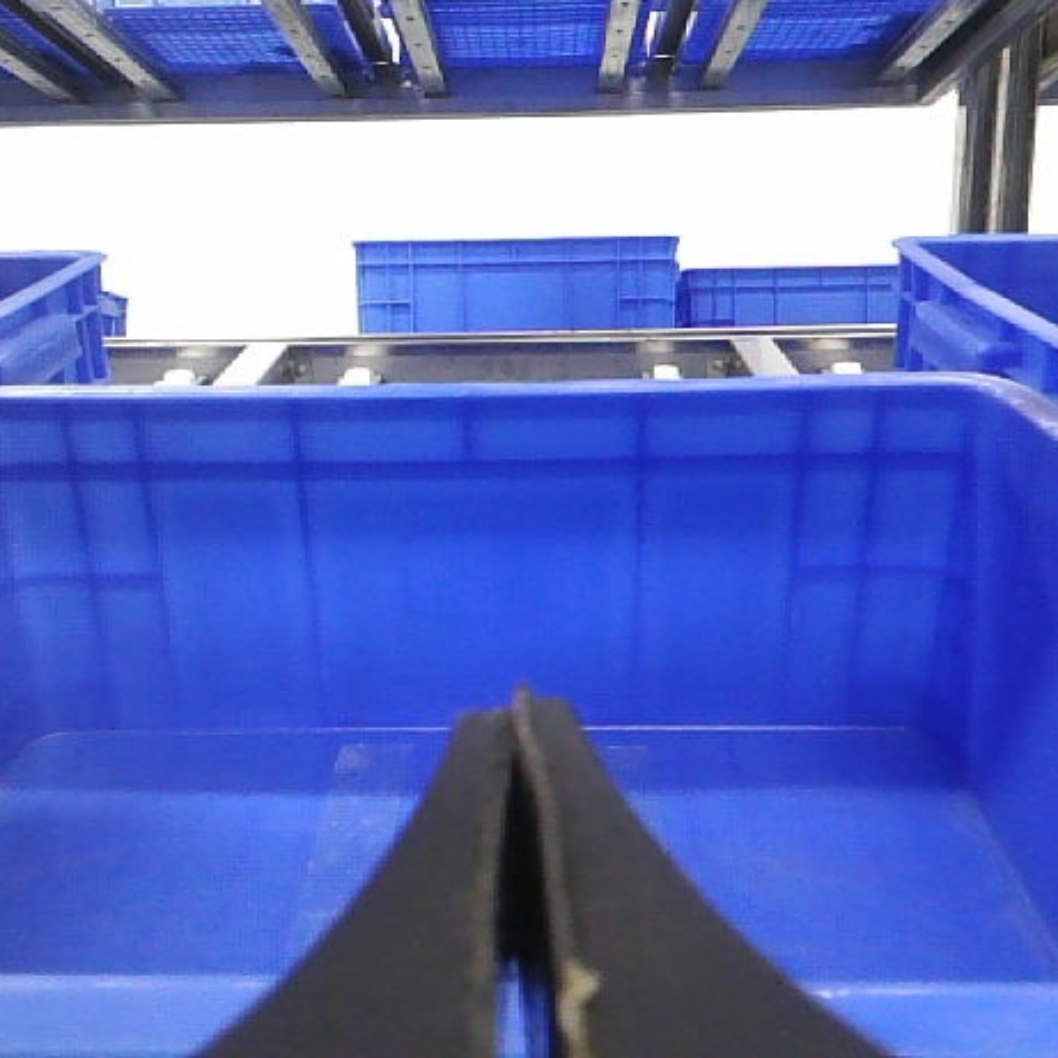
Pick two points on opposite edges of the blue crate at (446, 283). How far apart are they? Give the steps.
Real size ~ 42.5 cm
Opposite edges: (359, 288), (676, 282)
Size in pixels = sqrt((676 - 359)**2 + (288 - 282)**2) = 317 px
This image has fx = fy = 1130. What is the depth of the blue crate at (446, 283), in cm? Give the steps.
Distance = focal length * real size / size in pixels = 1130 * 42.5 / 317 = 151.5 cm
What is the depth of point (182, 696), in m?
0.502
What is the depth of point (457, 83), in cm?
207.7
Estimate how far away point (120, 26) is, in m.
1.815
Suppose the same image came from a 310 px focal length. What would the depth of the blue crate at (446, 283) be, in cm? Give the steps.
Distance = focal length * real size / size in pixels = 310 * 42.5 / 317 = 41.6 cm
